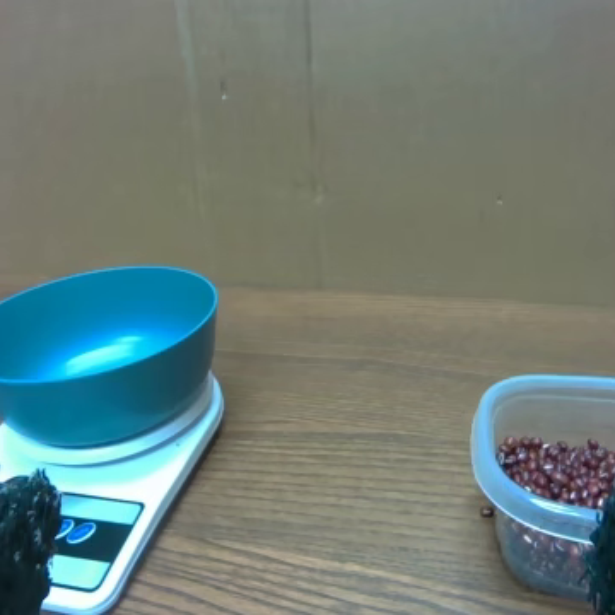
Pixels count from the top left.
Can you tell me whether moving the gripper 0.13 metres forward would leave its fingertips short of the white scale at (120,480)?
yes
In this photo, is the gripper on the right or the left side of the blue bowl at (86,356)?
right
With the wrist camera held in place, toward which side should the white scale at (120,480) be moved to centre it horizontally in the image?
right
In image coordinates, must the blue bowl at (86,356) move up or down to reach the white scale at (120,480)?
down
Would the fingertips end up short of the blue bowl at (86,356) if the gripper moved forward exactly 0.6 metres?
no
